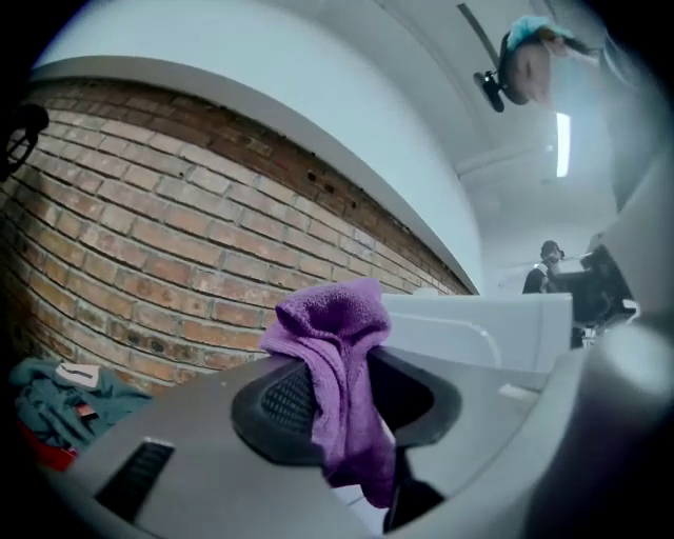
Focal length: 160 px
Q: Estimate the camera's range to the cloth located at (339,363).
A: 9.1 cm
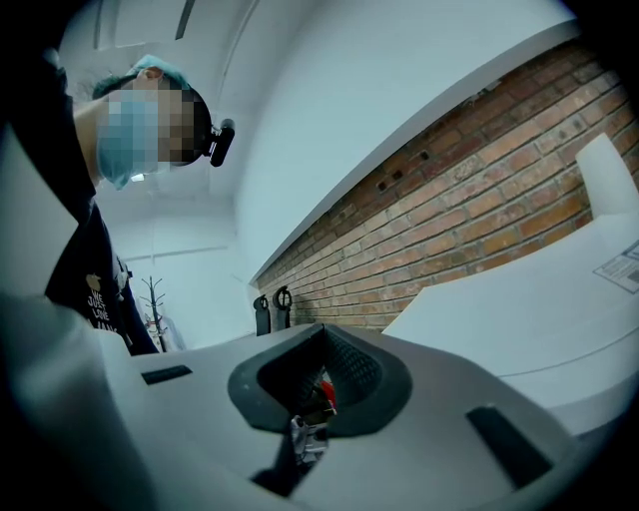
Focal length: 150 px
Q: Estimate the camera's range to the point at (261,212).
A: 130.0 cm
